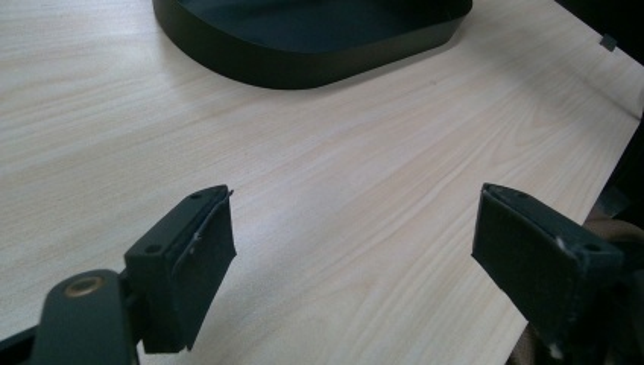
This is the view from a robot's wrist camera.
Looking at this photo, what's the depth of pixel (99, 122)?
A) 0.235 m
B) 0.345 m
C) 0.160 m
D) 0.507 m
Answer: C
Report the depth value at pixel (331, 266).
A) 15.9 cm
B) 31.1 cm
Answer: A
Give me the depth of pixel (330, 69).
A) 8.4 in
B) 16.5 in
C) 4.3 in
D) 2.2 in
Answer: A
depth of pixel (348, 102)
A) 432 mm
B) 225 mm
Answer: B
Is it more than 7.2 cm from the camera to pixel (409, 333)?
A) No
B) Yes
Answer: B
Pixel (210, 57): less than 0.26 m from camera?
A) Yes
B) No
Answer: A
